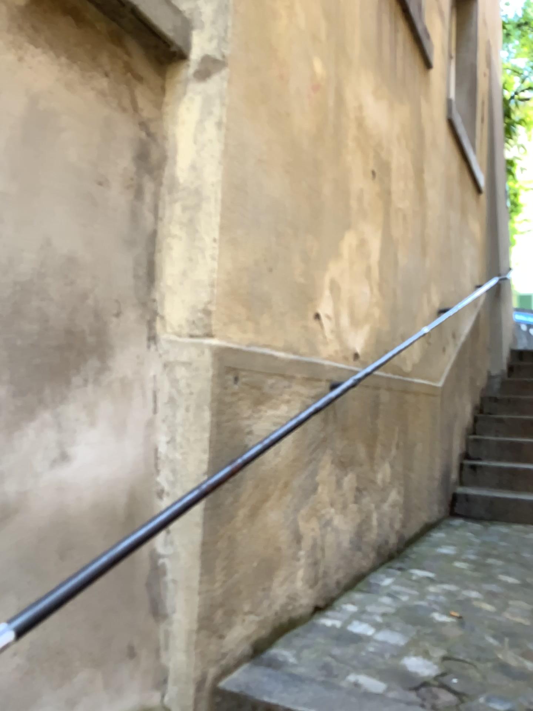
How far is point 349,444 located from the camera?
2.07m

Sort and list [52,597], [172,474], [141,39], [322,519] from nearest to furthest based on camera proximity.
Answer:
[52,597], [172,474], [141,39], [322,519]

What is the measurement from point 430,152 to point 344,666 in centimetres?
292

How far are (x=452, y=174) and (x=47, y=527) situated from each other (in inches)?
150

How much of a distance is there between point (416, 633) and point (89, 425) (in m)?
1.07

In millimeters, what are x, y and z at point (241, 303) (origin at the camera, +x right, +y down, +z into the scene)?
(-66, -128, 1460)

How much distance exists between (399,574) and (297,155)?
1.52 meters

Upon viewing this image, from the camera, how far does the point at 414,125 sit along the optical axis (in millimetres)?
3072

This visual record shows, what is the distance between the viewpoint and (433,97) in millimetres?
3445

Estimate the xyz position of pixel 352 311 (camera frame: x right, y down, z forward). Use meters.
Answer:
(0.32, -0.16, 2.17)

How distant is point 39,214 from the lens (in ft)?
3.78

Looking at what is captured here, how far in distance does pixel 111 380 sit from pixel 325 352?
33.9 inches

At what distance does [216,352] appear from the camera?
1.32 m

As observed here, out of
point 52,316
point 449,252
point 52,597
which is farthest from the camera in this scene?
point 449,252

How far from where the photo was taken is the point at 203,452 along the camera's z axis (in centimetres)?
128

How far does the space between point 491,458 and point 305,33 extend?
3.09m

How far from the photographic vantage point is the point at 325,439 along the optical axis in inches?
73.9

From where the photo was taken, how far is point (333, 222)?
202cm

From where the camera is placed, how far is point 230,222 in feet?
4.67

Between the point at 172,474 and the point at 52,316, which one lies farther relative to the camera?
the point at 172,474

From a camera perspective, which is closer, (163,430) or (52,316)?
(52,316)

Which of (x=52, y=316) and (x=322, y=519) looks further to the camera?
(x=322, y=519)

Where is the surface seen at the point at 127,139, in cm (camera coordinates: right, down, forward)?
(-33, -51, 137)
